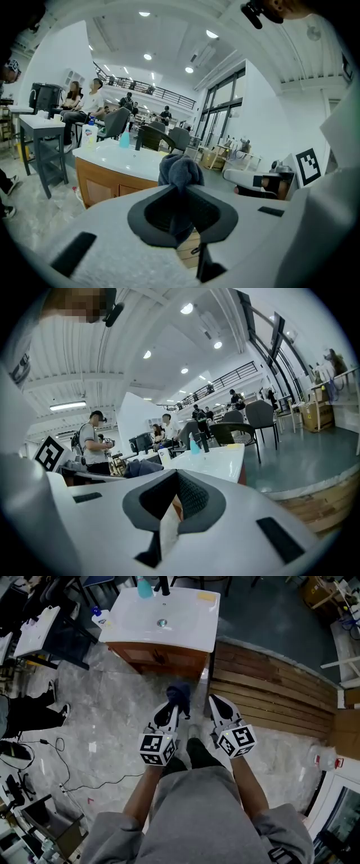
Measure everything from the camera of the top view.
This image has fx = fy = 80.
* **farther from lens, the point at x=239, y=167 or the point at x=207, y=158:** The point at x=207, y=158.
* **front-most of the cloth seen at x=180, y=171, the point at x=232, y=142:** The cloth seen at x=180, y=171.
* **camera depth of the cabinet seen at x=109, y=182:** 0.34 metres.
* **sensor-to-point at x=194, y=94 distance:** 5.81 metres.
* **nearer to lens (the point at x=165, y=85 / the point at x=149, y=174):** The point at x=149, y=174.
